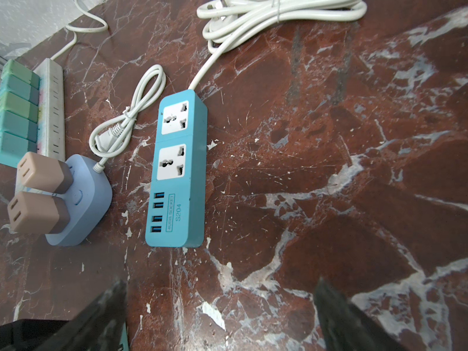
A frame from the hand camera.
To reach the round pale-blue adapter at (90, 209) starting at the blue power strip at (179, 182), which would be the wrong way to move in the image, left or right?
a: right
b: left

a

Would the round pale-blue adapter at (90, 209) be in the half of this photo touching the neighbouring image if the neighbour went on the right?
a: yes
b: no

b

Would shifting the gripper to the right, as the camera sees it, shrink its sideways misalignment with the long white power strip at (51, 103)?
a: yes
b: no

b

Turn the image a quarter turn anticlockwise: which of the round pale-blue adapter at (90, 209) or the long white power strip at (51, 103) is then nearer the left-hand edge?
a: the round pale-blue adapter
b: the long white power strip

b

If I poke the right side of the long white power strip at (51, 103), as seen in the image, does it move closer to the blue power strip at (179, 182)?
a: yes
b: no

b

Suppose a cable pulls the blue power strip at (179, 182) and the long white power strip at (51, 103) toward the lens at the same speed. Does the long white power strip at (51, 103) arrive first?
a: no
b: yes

a

